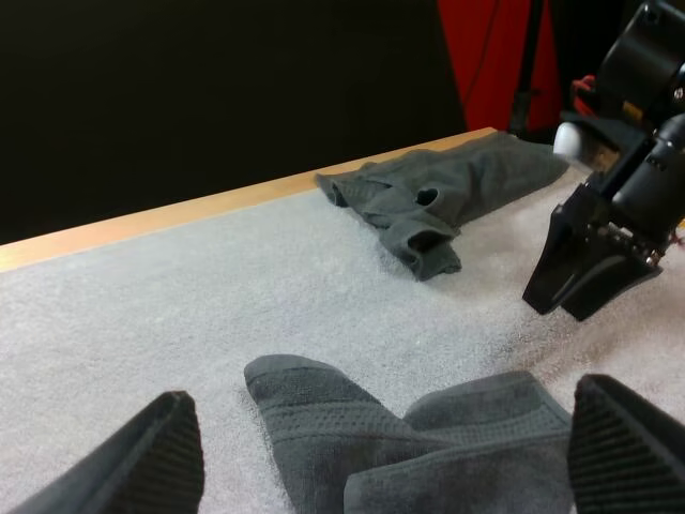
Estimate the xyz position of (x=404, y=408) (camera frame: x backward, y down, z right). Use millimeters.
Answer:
(-524, 112, 39)

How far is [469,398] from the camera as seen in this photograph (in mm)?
483

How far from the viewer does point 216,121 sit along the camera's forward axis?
117.1cm

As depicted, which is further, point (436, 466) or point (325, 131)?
point (325, 131)

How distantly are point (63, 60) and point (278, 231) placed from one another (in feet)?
1.681

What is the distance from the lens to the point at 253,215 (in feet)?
2.546

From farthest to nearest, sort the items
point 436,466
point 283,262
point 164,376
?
1. point 283,262
2. point 164,376
3. point 436,466

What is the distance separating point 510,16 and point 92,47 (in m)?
0.944

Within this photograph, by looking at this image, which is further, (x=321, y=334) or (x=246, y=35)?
(x=246, y=35)

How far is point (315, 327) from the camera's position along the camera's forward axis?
60.6cm

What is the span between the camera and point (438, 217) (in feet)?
2.311

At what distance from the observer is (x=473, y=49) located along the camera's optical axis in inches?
59.45

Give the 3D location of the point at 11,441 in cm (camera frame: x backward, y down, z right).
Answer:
(-49.5, 13.1, -26.0)

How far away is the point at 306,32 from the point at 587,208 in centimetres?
90.3

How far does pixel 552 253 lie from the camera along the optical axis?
1.481ft

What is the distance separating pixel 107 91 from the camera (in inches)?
41.34

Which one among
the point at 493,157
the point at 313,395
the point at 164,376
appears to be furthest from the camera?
the point at 493,157

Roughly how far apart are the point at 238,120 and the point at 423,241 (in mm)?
642

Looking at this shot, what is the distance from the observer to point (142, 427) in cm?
8.5

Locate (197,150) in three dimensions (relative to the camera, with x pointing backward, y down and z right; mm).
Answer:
(-1171, -212, -283)

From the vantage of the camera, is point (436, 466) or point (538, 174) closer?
point (436, 466)

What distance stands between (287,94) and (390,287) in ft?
2.265

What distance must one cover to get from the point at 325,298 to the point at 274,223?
6.32 inches
